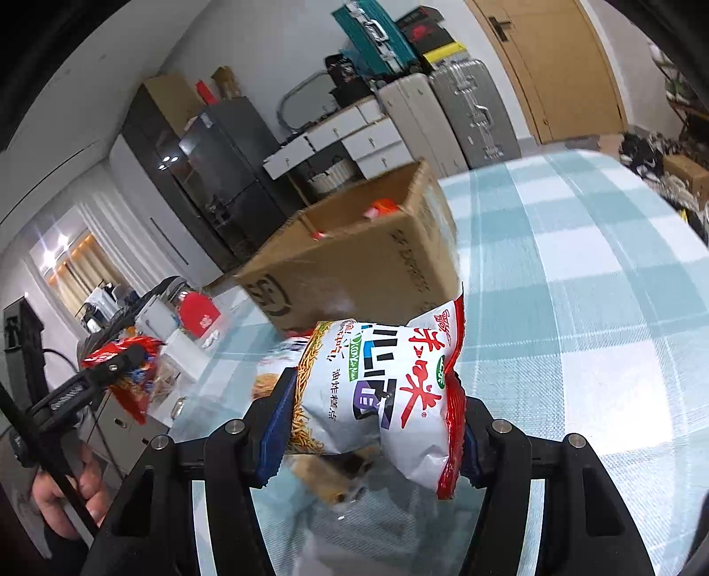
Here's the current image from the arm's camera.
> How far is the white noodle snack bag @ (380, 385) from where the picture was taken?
approx. 8.6cm
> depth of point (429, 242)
approx. 16.8cm
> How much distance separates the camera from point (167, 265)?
approx. 277.7cm
